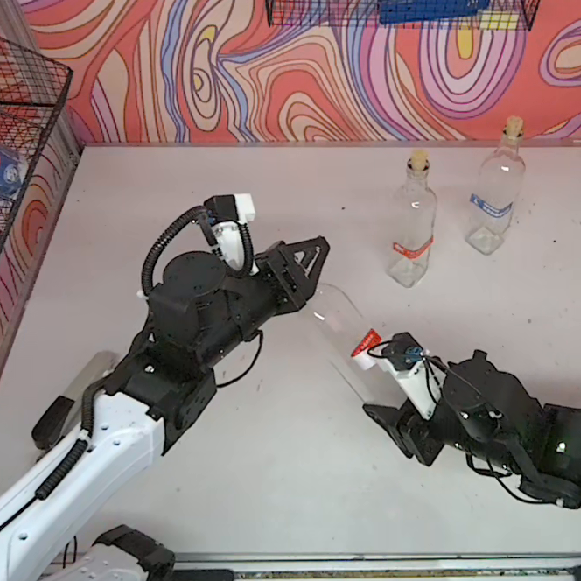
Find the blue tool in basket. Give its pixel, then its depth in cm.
(435, 1), 92.2 cm
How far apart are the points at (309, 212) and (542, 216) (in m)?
0.410
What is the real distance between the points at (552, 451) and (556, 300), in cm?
45.8
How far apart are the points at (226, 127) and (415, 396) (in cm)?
72.3
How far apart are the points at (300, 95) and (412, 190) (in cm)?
39.5
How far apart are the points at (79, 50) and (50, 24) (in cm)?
6.2
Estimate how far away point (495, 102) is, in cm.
120.2
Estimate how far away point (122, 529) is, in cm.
69.0
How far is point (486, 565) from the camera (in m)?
0.785
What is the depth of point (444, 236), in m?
1.103
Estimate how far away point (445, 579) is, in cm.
77.7
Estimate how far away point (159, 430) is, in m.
0.552
